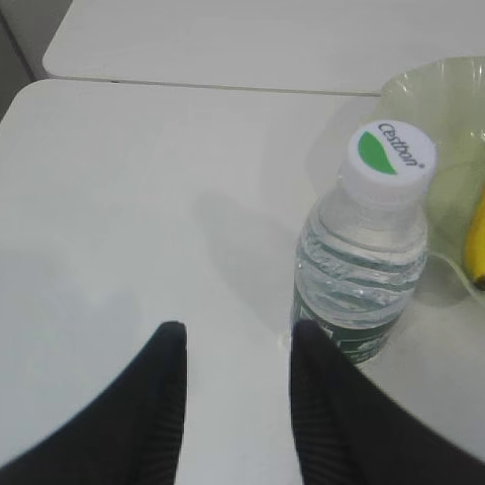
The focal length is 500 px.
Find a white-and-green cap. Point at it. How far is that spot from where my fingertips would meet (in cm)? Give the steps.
Where the fingertips would meet: pixel (240, 372), depth ≈ 12.0 cm
White-and-green cap: pixel (391, 162), depth ≈ 17.2 cm
Forward = object depth − fingertip depth = 17.2 − 12.0 = 5.2 cm
Right of the fingertips ≈ 5.3 cm
Down from the fingertips ≈ -5.7 cm
Total distance = √(forward² + right² + down²) = √(5.2² + 5.3² + (-5.7)²) = 9.4 cm
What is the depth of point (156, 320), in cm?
33.6
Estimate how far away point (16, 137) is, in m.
0.45
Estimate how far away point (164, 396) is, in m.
0.09
